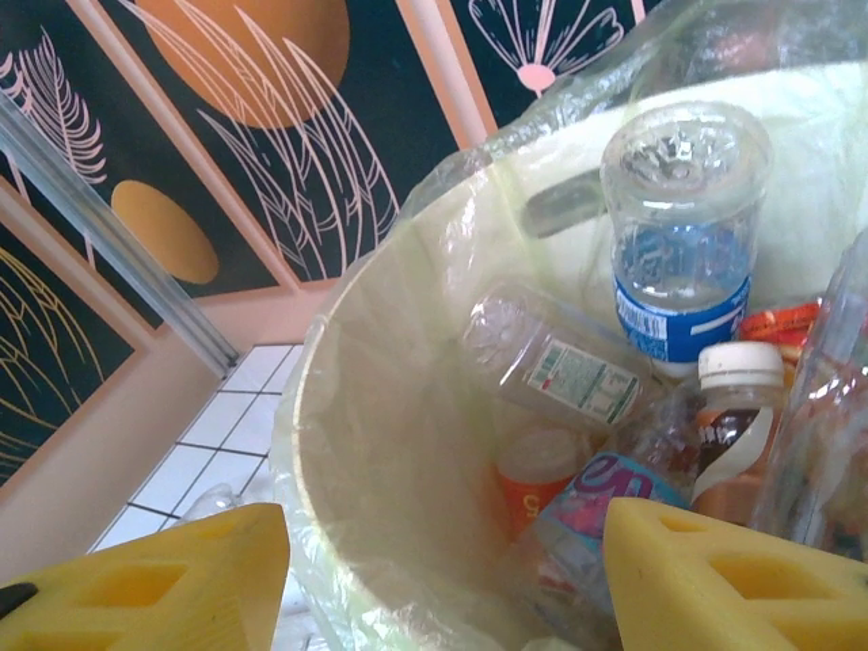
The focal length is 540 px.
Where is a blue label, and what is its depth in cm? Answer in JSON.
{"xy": [667, 335], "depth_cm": 26.3}
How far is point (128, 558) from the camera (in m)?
0.070
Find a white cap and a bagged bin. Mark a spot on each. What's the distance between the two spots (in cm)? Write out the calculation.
White cap: at (737, 362), depth ≈ 22.6 cm
Bagged bin: at (387, 437), depth ≈ 23.9 cm
Difference across the image ≈ 15.3 cm
Depth difference = 23.9 − 22.6 = 1.3 cm
Straight-line distance = √(difference across the image² + depth difference²) = √(15.3² + 1.3²) = 15.4 cm
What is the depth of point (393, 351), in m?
0.260
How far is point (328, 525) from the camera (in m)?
0.151
